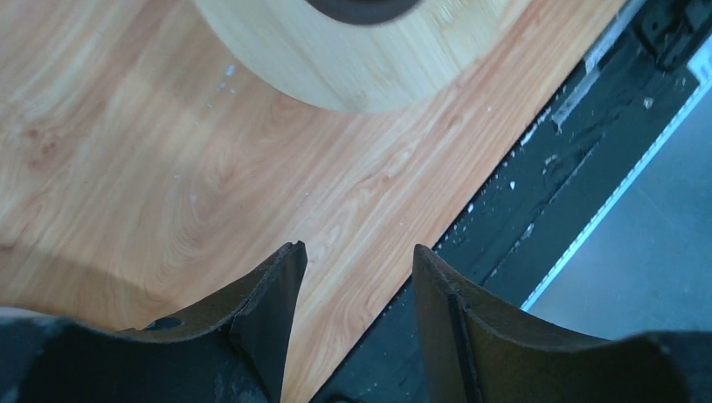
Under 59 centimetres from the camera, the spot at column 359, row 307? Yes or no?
Yes.
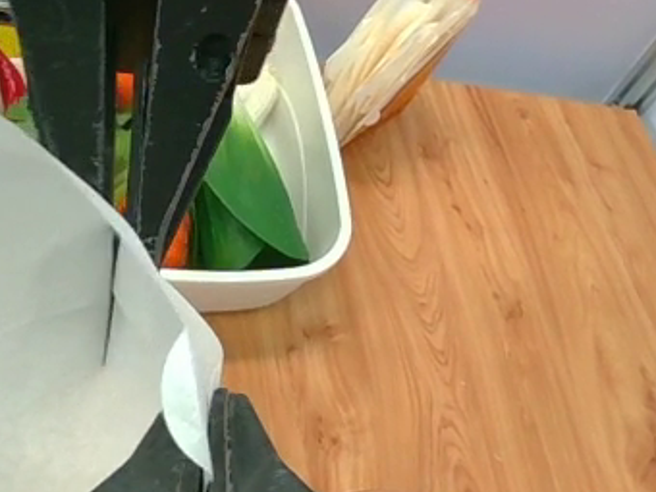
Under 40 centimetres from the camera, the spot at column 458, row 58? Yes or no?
No.
